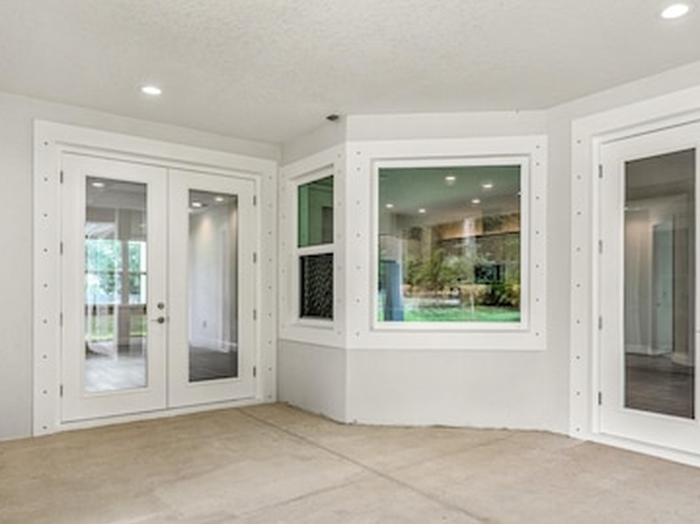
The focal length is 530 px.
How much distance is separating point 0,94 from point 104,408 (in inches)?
106

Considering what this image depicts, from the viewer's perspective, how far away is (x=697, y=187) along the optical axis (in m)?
3.55

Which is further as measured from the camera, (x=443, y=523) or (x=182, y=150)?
(x=182, y=150)

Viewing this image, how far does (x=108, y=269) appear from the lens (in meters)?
4.89

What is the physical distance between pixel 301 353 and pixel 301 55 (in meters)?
2.84

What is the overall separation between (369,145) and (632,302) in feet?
8.35

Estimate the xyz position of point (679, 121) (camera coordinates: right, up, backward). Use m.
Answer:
(2.32, 0.97, -3.67)

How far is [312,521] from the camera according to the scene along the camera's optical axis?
105 inches

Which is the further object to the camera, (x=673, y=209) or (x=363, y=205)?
(x=363, y=205)

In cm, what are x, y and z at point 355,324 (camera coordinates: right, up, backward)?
(7, -58, -471)

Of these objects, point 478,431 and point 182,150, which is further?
point 182,150

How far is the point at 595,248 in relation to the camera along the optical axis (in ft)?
13.3

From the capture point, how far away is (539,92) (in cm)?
417

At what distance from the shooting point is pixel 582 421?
406 centimetres

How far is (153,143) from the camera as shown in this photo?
5.11 meters

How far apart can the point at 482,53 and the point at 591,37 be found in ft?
2.19

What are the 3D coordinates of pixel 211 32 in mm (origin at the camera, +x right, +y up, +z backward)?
(-829, 1382, -3403)

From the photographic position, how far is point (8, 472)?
11.6ft

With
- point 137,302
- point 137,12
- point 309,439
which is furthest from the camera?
point 137,302

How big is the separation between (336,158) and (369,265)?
1.05m

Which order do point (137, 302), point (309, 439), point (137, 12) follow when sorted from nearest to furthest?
1. point (137, 12)
2. point (309, 439)
3. point (137, 302)

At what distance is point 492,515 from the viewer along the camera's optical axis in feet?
8.77

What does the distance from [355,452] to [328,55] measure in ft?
9.15
